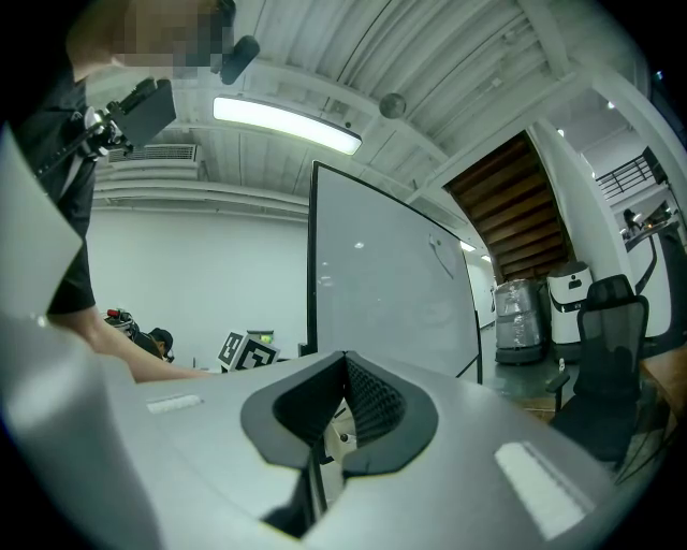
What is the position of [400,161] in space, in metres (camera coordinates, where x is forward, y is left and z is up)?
(1.637, -0.662, 1.315)

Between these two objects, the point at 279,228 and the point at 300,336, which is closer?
the point at 300,336

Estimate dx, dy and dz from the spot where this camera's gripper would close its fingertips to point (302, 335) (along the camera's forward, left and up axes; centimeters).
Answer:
(170.7, 49.6, -68.7)

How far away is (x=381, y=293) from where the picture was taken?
0.514m

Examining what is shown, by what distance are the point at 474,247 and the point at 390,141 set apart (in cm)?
350.2

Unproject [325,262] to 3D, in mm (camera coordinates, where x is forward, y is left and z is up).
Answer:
(436, 51, 28)

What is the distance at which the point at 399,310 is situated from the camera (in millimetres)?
539

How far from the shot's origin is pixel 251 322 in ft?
5.323

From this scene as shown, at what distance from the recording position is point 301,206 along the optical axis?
1.877 meters

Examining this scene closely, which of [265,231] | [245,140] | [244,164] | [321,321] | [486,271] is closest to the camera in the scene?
[321,321]

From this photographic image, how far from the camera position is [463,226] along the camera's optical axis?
2.706 m

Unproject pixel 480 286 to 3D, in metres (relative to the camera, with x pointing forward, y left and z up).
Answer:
(3.939, -3.977, -0.386)

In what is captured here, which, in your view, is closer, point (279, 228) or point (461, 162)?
point (461, 162)

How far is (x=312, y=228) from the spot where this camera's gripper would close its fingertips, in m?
0.391

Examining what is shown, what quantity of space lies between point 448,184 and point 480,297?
12.152 feet

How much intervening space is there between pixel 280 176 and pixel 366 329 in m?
2.079

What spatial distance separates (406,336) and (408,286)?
0.190 meters

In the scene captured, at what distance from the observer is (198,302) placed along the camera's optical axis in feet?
4.668

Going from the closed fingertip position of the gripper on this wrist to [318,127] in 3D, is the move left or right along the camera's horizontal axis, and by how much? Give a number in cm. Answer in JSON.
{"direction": "left", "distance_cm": 18.8}

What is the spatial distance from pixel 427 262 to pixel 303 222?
190.5 cm

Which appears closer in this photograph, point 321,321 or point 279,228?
point 321,321

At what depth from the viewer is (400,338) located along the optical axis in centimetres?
50.8

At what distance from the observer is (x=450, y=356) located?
65.4 centimetres

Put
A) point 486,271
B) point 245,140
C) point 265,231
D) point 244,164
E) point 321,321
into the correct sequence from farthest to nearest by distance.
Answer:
point 486,271, point 265,231, point 244,164, point 245,140, point 321,321

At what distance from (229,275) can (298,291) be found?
85.6 cm

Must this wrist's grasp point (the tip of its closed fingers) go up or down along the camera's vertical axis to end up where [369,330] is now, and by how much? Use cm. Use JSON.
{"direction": "down", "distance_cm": 11.3}

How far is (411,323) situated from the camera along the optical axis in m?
0.555
